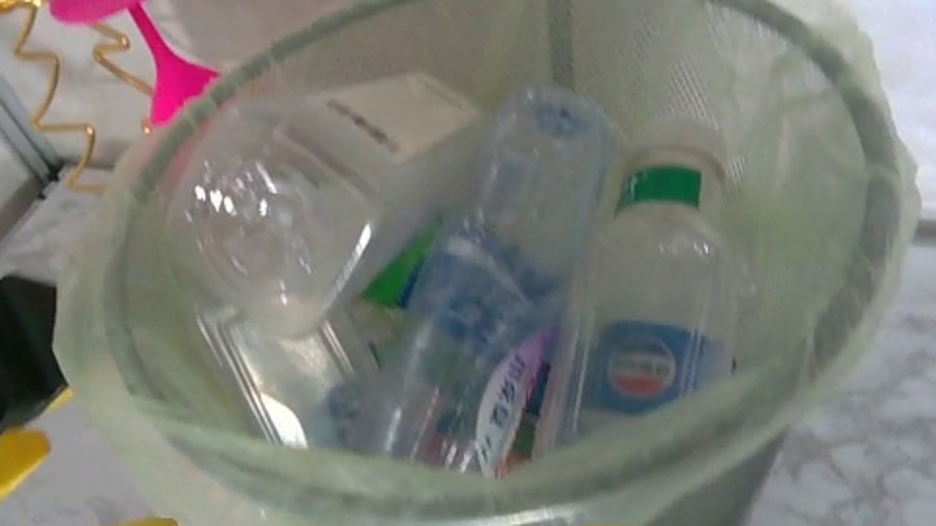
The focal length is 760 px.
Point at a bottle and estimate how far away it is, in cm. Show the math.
Location: (447, 393)
Endpoints: (428, 257), (558, 307)
Span in the image = √((558 - 428)² + (307 - 257)²) = 139 px
Actual span ≈ 5.0 cm
Depth = focal length × actual span / span in the image = 760 × 5.0 / 139 = 27.3 cm
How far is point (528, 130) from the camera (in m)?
0.29
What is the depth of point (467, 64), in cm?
35.7
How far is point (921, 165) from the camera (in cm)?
50.1
